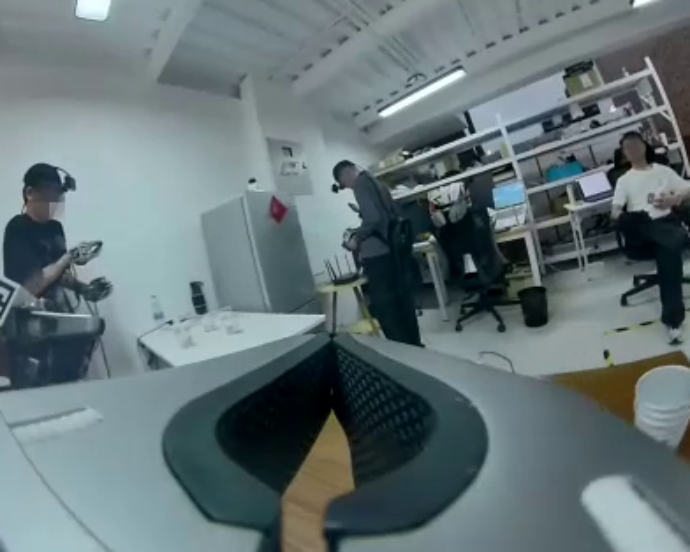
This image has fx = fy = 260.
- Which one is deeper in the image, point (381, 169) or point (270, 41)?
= point (381, 169)
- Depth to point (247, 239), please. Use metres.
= 1.58
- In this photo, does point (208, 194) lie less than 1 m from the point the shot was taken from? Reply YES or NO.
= NO
